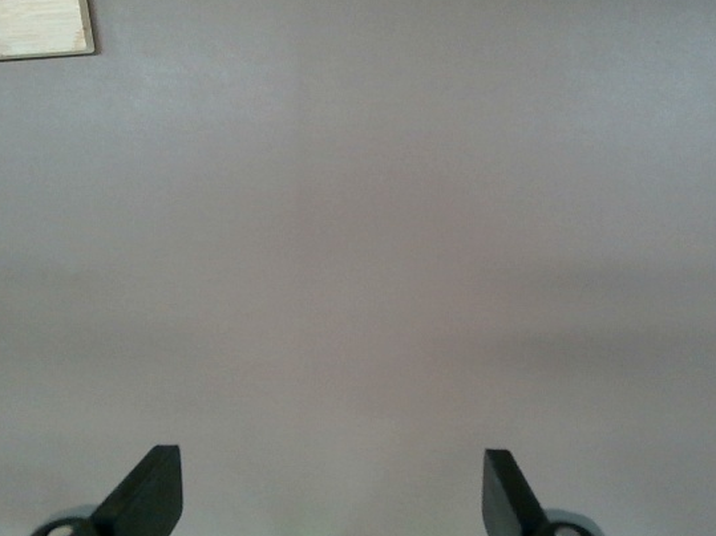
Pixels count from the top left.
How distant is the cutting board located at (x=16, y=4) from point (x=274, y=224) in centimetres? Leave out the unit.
35.7
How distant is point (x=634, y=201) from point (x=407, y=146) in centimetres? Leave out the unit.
26.7
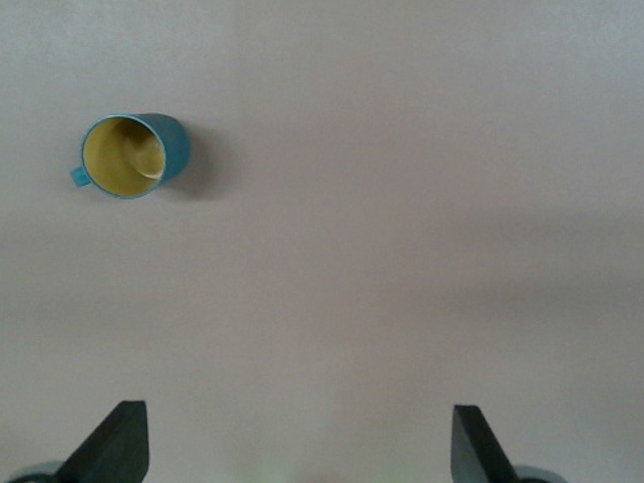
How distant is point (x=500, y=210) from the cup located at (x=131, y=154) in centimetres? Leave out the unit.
42.7
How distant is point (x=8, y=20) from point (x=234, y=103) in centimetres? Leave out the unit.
25.5
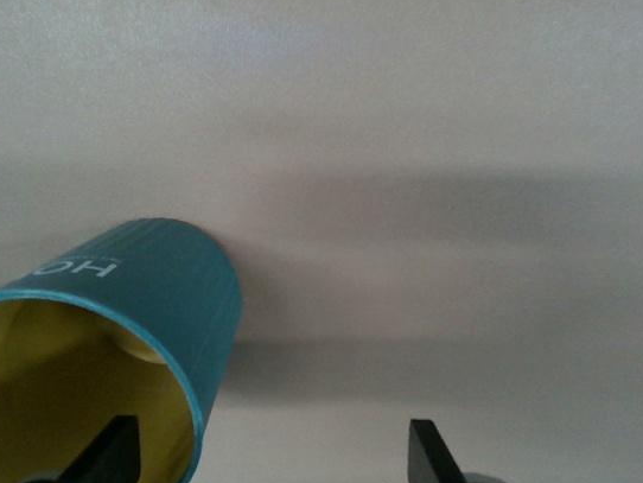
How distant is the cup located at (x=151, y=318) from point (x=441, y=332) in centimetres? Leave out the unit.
14.6
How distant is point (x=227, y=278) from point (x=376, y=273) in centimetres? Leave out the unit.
6.9
